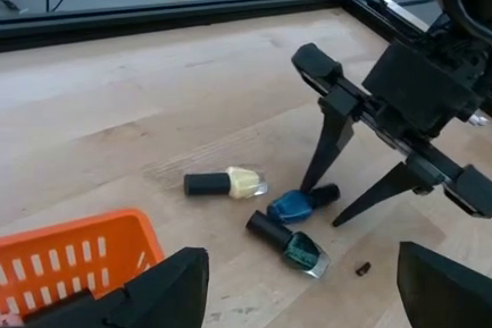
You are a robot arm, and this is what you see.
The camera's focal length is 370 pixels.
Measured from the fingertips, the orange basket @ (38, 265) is 12.9 centimetres away.
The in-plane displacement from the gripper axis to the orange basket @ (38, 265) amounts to 11.5 centimetres to the left and 3.3 centimetres down.
